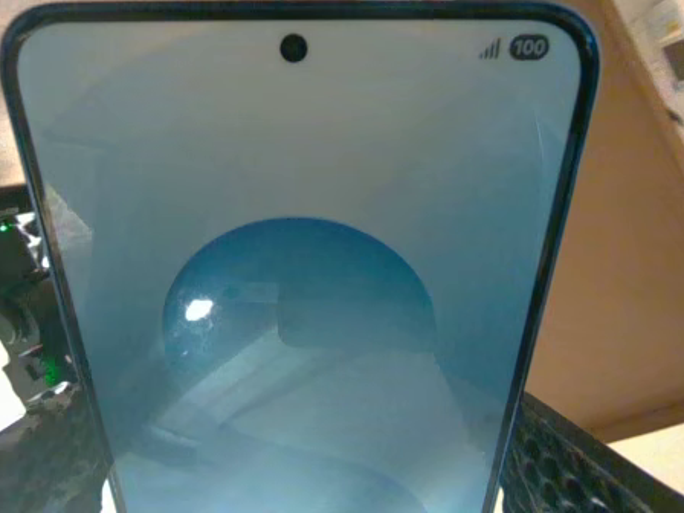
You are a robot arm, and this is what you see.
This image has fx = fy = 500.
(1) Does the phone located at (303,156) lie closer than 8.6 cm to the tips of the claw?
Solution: yes
